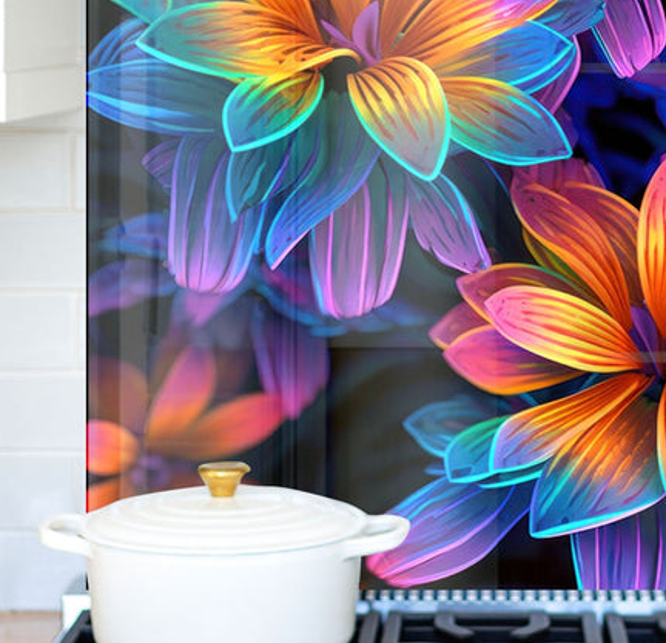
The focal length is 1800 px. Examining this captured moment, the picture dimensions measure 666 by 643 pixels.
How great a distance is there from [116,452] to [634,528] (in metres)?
0.63

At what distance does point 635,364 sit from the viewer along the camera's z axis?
6.94 feet

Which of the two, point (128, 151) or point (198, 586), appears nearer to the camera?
point (198, 586)

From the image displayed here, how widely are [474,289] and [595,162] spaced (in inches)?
8.2

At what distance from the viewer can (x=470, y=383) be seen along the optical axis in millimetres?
2139

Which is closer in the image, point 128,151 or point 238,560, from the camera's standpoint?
point 238,560

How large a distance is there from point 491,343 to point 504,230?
0.14m

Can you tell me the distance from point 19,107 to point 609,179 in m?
0.69

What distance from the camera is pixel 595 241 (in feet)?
6.91

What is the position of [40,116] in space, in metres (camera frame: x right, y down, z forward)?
(-0.32, -0.23, 2.02)

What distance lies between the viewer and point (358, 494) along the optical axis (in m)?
2.17

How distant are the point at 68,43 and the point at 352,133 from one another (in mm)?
342

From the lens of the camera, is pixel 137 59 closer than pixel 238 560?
No

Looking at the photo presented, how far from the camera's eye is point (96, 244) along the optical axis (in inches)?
85.9

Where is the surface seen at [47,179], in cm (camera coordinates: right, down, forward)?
(-34, -17, 219)

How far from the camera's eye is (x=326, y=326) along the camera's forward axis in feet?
7.06

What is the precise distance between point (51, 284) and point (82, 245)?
61 millimetres

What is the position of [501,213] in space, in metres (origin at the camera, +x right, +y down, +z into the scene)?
(0.20, -0.13, 2.11)

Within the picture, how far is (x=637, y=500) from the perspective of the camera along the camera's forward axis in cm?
212

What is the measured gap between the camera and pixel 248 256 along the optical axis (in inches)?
84.8

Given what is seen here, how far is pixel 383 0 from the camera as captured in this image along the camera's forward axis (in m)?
2.11
